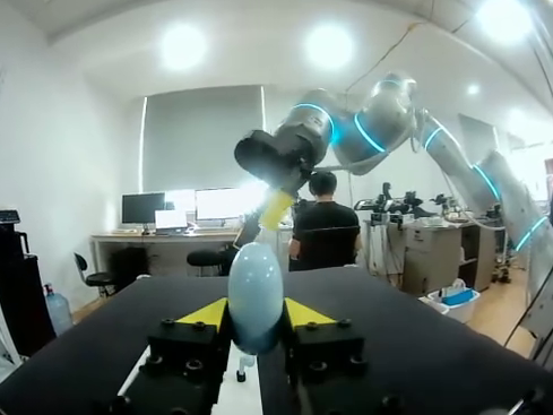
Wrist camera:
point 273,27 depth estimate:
5 ft
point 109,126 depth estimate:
7 ft
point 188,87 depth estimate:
8 ft
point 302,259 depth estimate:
5 ft
